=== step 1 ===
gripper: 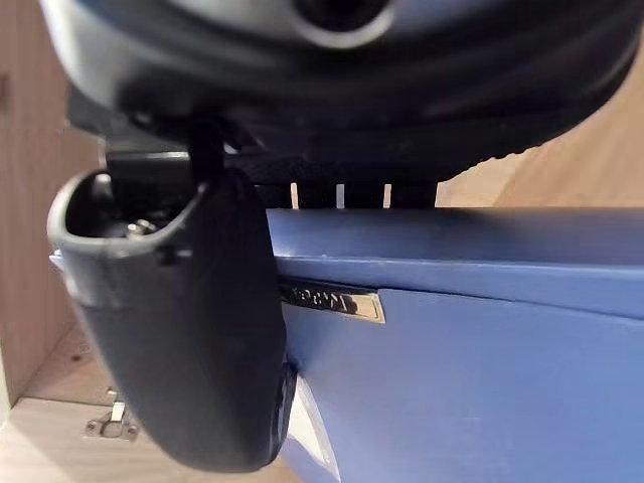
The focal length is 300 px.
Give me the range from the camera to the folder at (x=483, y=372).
About 6.7 centimetres
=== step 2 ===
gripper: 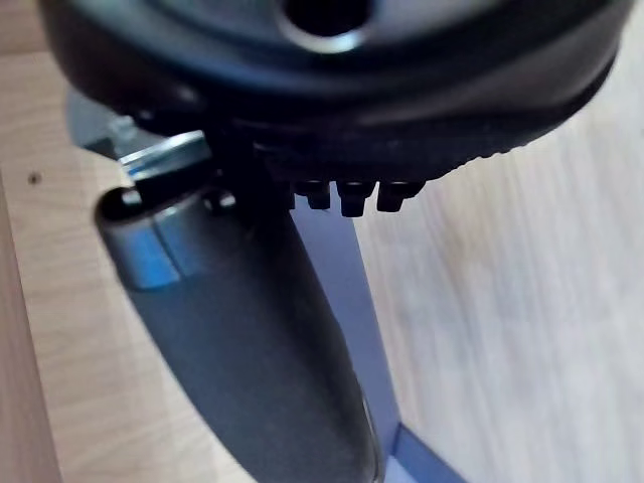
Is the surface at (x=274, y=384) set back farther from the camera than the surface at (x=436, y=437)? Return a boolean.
False
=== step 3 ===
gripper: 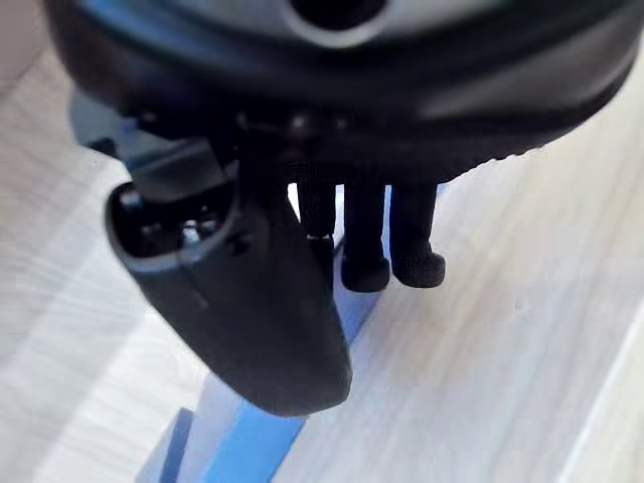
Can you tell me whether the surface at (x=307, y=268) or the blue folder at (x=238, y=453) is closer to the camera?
The surface at (x=307, y=268)
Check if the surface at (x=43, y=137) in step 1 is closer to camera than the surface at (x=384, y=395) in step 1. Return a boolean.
False
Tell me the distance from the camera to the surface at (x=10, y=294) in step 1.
About 35.3 centimetres
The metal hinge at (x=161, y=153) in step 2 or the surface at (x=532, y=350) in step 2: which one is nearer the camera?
The metal hinge at (x=161, y=153) in step 2
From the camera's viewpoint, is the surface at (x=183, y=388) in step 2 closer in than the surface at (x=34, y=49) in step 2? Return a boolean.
True
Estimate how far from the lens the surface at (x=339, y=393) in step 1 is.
About 9.6 centimetres
